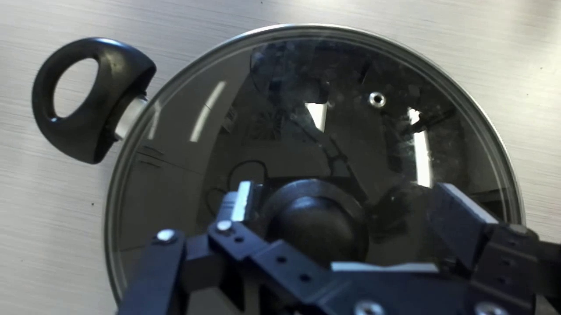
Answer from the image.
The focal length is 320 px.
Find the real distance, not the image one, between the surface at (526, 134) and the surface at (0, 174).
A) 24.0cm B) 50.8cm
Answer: B)
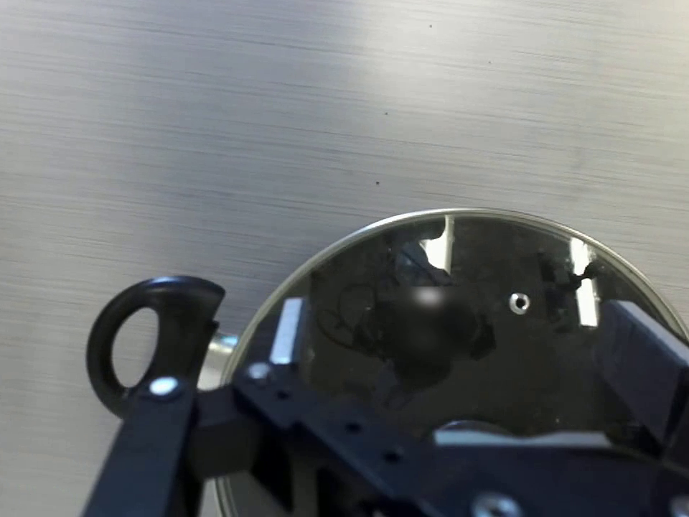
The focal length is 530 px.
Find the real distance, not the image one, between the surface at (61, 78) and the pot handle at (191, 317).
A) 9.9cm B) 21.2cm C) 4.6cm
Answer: B)
